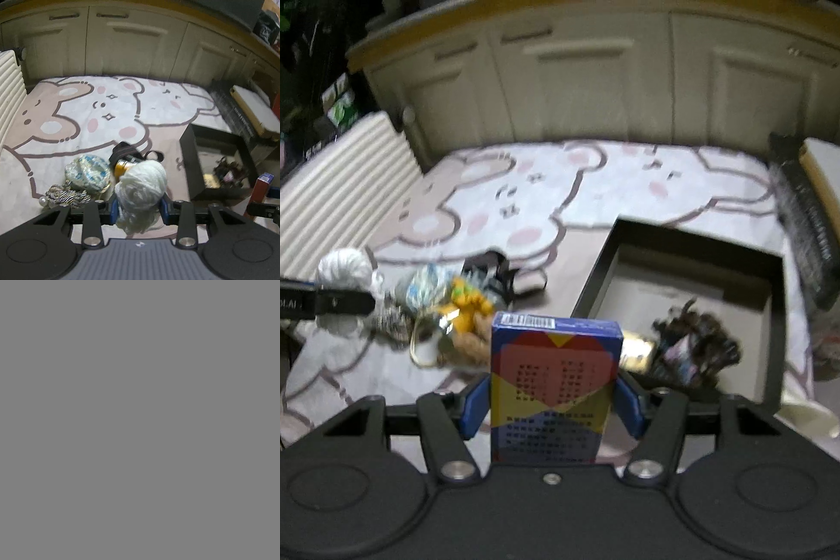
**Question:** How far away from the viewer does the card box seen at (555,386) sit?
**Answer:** 111 mm, roughly.

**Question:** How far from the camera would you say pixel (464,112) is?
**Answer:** The camera is 657 mm from pixel (464,112).

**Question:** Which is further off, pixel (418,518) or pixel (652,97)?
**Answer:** I think pixel (652,97).

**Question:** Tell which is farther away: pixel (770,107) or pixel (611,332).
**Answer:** It would be pixel (770,107).

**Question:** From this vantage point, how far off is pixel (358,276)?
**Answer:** That's 196 mm.

